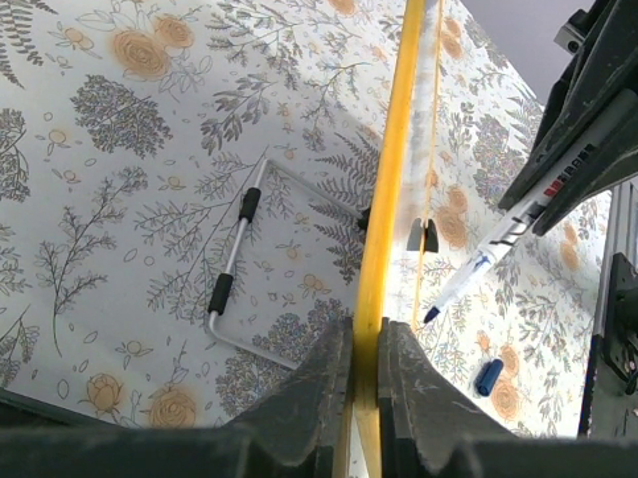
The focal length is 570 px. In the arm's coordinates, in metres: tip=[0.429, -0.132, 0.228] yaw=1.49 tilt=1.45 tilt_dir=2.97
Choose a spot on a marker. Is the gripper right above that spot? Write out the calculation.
Marker: pixel (523, 214)
Spot straight below the gripper: (118, 466)
Error right in the image ≈ 0.069 m
Error up in the image ≈ 0.068 m
Image right, in the arm's axes = (cos(yaw), sin(yaw)) = (cos(1.49), sin(1.49)) = (0.081, 0.997)
Image up, in the arm's axes = (-sin(yaw), cos(yaw)) = (-0.997, 0.081)
Move = error right * image right + error up * image up = 0.069 * (0.081, 0.997) + 0.068 * (-0.997, 0.081) = (-0.062, 0.074) m
New position = tip + move = (0.429, -0.132) + (-0.062, 0.074) = (0.367, -0.058) m
Length of the move = sqrt((-0.062)^2 + 0.074^2) = 0.097 m
Lined up (within 0.02 m)? 0.097 >= 0.02, so no
